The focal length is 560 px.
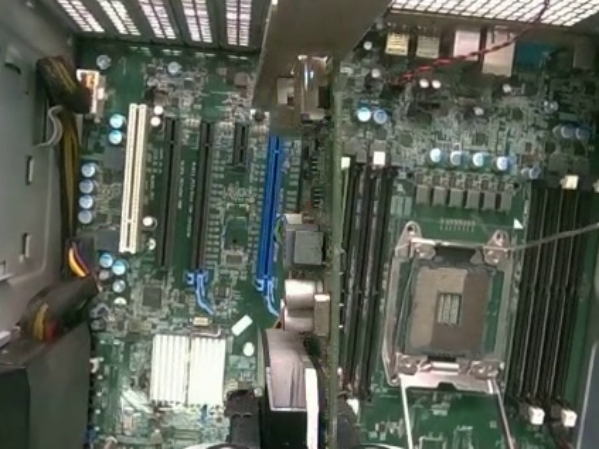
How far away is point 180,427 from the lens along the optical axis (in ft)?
1.10

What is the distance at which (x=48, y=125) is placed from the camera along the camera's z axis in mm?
286

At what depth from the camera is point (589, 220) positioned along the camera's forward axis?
35.8cm

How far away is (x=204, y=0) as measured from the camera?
251mm

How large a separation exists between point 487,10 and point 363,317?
0.603 ft

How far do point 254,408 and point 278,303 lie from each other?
0.657ft

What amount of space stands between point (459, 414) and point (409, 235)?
11.9cm

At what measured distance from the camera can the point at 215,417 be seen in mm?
337

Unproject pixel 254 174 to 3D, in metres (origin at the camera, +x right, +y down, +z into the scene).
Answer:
(-0.028, -0.030, 0.336)

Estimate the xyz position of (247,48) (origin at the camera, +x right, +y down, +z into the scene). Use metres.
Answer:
(-0.031, -0.102, 0.326)

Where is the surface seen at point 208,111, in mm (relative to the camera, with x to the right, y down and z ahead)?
(-54, -67, 332)

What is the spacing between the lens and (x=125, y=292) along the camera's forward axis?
0.33 metres

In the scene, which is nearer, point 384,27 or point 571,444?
point 384,27

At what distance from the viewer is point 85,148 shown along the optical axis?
0.32 m

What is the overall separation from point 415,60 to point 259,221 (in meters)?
0.13

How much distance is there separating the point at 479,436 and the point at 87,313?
25.6 centimetres

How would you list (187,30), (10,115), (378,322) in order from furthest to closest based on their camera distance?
(378,322) → (187,30) → (10,115)

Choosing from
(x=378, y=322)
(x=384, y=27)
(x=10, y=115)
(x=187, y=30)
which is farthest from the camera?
(x=378, y=322)

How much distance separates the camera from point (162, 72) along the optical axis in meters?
0.33

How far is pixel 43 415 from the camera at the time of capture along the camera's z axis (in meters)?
0.24

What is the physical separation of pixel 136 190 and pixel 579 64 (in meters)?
0.26

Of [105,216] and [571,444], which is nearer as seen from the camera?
[105,216]
